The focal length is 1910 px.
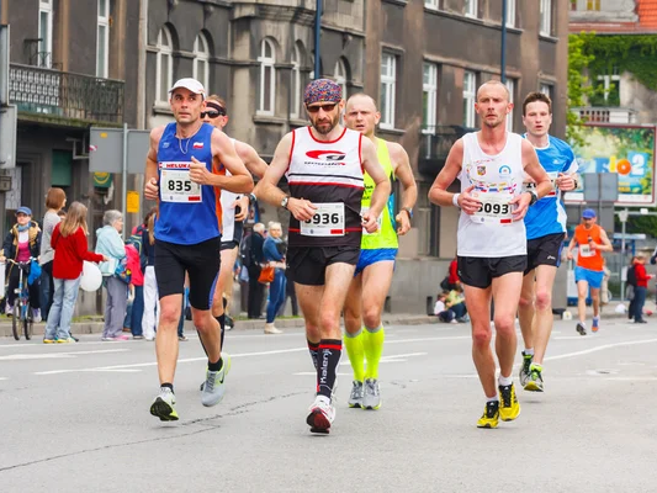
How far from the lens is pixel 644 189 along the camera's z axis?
246 feet

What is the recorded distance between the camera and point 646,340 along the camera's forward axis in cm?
2695

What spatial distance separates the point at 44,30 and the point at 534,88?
24.5 meters

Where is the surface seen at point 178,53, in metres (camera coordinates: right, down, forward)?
(-3.18, -4.07, 40.34)

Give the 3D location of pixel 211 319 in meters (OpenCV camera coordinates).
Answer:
(-0.74, 0.47, 12.14)

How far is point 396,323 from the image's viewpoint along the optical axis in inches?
1615

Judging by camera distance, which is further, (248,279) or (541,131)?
(248,279)

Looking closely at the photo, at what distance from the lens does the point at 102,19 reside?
38.0 metres

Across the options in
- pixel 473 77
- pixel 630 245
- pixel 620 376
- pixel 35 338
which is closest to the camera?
pixel 620 376

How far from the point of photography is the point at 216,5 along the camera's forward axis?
136 ft

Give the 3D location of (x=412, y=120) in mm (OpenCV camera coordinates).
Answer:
(2233, -3367, 50906)

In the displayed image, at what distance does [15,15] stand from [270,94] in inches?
368

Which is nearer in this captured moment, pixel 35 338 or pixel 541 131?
pixel 541 131

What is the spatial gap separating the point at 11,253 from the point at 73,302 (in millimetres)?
1757

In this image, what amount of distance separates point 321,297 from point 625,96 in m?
68.9

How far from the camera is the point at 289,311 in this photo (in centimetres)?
4000

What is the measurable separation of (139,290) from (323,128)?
14404 mm

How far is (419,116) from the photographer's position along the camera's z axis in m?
51.3

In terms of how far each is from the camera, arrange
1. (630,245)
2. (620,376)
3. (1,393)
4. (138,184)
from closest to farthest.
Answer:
(1,393)
(620,376)
(138,184)
(630,245)

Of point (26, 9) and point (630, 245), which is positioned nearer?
point (26, 9)

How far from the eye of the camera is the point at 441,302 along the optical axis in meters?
41.1

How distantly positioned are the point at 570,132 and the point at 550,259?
6069 centimetres

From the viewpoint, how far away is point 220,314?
533 inches
